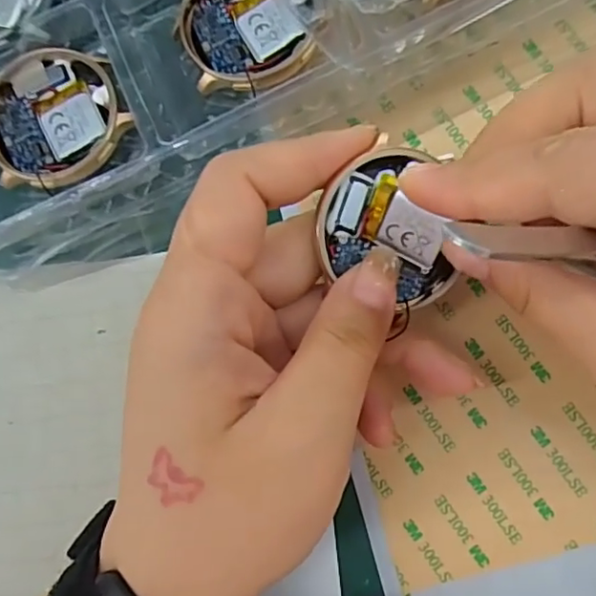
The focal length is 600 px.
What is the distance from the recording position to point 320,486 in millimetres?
135

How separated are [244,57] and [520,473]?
0.160 metres

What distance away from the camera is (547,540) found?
183 mm

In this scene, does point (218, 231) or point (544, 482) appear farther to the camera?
point (544, 482)

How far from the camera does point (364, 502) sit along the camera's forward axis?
195 millimetres

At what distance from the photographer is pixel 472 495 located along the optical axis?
189 mm

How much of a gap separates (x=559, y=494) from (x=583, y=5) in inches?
6.61

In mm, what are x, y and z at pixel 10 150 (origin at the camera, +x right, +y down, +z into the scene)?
(-92, -47, 204)

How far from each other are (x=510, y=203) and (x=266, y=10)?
0.373 ft

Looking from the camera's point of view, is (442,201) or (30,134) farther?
(30,134)

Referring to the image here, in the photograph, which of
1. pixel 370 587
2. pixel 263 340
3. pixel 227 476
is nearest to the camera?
pixel 227 476

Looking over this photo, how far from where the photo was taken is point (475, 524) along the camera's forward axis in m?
0.187

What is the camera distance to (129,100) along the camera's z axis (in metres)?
0.203

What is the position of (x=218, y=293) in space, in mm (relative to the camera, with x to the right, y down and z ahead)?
(-19, -1, 143)

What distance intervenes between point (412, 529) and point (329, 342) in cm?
8.4

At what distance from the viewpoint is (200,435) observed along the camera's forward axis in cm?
13.4

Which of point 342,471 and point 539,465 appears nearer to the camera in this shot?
point 342,471

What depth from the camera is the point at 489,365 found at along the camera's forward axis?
0.643 ft

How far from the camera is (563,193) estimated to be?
4.81 inches

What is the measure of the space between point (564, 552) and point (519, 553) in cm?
1.4

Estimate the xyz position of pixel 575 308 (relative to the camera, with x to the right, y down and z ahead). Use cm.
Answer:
(6.5, 0.3, 13.5)

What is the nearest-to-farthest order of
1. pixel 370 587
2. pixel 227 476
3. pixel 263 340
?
pixel 227 476 < pixel 263 340 < pixel 370 587

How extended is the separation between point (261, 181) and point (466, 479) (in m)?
0.117
